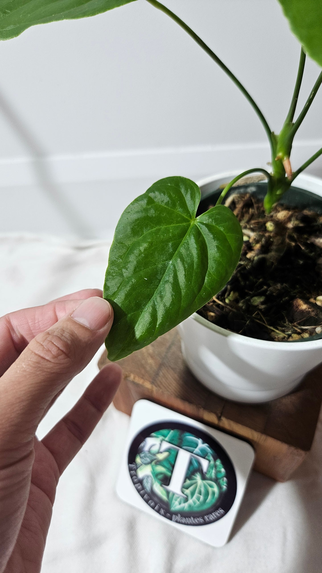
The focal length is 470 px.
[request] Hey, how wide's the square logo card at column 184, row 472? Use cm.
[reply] 7.9 cm
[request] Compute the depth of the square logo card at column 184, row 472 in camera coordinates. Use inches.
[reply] 13.5 in
